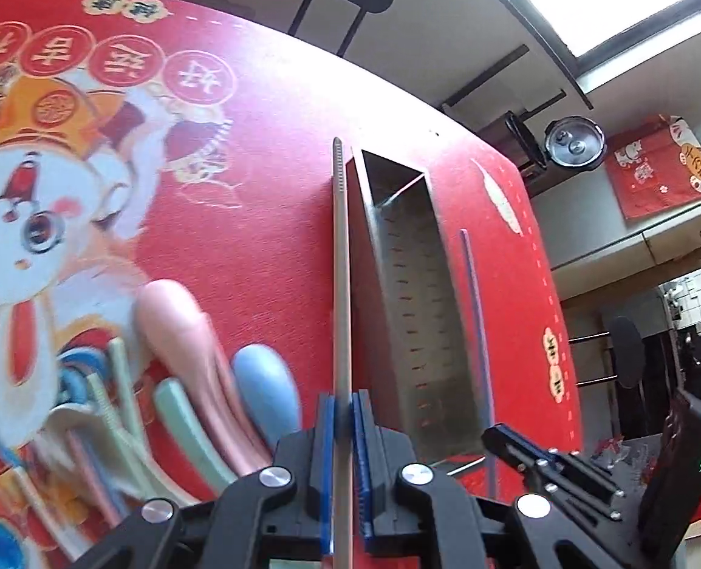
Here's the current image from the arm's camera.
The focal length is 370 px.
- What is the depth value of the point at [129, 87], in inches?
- About 9.4 in from the camera.
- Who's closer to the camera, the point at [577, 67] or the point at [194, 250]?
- That would be the point at [194, 250].
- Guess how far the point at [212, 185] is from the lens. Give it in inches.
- Close to 10.2 in.
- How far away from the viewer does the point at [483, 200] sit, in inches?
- 20.6 in or so.
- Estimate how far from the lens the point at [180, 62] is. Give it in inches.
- It's 11.0 in away.
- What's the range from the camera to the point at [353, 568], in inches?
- The camera is 8.6 in from the point at [353, 568].
